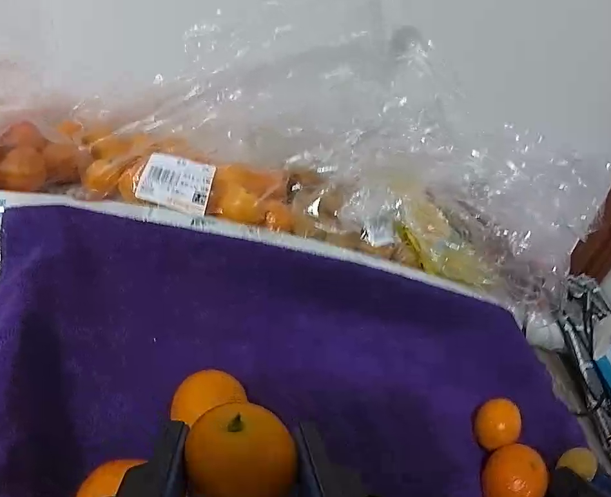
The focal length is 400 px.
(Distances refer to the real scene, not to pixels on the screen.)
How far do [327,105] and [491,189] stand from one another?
0.17m

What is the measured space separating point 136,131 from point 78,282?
0.15 m

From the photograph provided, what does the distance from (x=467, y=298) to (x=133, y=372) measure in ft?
0.77

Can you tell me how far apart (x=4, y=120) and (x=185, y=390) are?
27.2cm

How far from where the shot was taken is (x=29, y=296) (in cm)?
13.8

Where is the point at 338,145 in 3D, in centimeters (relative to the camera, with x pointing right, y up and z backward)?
(2.9, 8.7, -32.4)

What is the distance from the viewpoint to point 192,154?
0.29 metres

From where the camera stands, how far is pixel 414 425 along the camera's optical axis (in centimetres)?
20.2

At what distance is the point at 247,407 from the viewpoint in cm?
9.7

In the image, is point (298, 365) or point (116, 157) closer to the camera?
point (298, 365)

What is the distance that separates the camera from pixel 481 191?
1.128 feet

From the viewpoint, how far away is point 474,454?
19.9 cm

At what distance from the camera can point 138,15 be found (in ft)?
0.83

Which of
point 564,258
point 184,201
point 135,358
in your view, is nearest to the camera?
point 135,358

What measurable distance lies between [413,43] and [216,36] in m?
0.19

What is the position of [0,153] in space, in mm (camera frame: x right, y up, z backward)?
(-216, 84, -225)

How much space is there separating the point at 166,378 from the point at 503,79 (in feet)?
1.46

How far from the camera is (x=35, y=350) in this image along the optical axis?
0.415 feet

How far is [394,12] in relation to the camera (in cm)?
32.4

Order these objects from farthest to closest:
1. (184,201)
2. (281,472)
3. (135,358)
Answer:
(184,201) → (135,358) → (281,472)

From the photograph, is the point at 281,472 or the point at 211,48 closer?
the point at 281,472

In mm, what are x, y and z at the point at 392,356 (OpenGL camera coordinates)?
(56, -66, -240)
